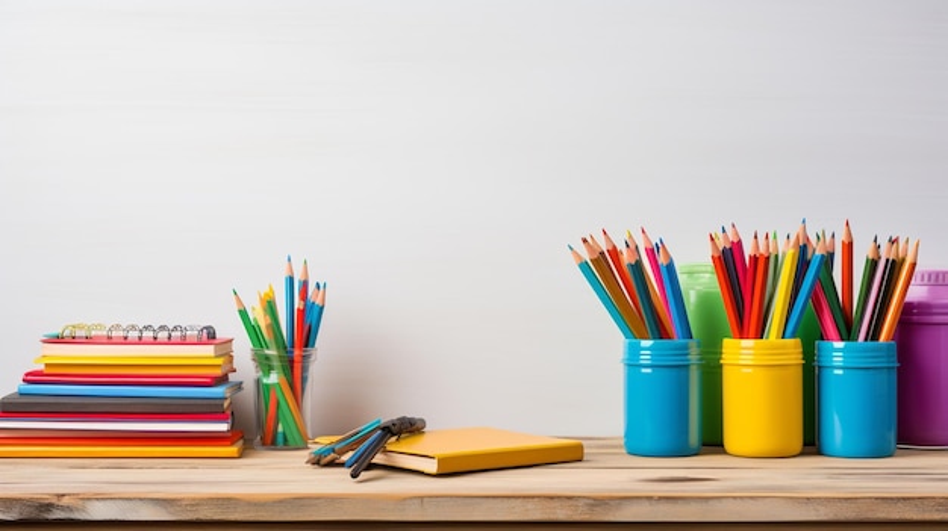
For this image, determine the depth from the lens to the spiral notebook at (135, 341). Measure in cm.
About 153.4 cm.
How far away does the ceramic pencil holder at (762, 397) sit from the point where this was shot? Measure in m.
1.470 m, roughly.
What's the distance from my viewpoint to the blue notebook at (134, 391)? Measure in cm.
Estimated at 150.6 cm.
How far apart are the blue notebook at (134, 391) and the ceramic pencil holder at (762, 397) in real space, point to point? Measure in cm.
My estimate is 56.6 cm.
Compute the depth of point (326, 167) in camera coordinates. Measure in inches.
I'd estimate 64.9 in.
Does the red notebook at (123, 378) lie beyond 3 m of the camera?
nope
